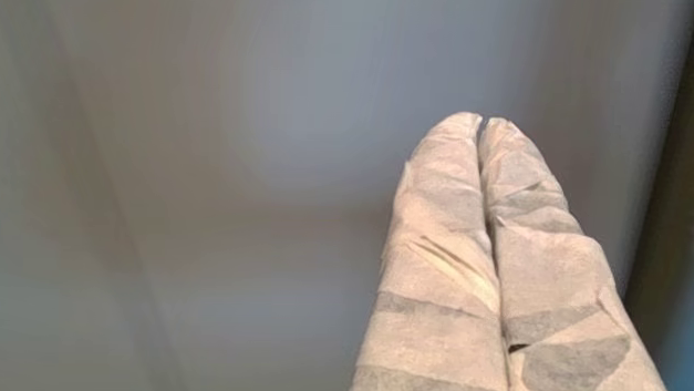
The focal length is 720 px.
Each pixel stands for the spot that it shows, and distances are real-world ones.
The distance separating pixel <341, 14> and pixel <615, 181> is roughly 34 cm.
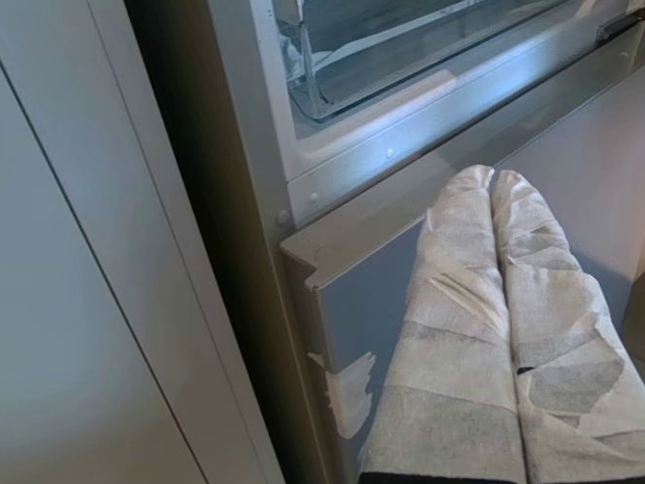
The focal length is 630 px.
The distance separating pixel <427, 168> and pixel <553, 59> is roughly 23 cm.
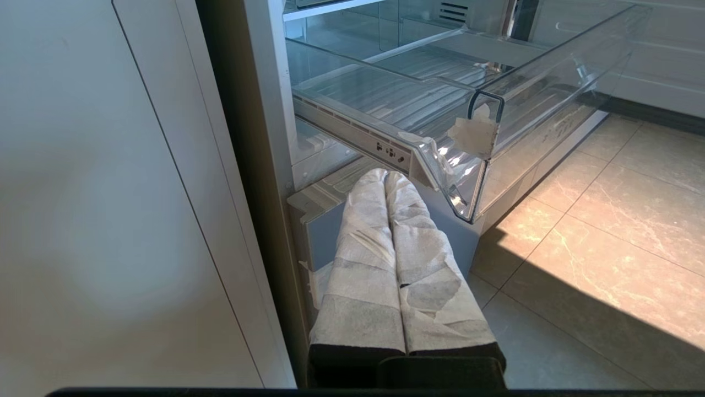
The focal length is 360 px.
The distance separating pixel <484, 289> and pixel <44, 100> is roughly 138 cm.
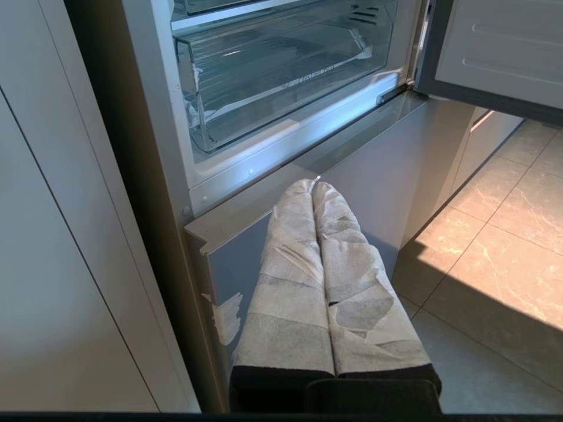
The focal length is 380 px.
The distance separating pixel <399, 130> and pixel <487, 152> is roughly 147 cm.
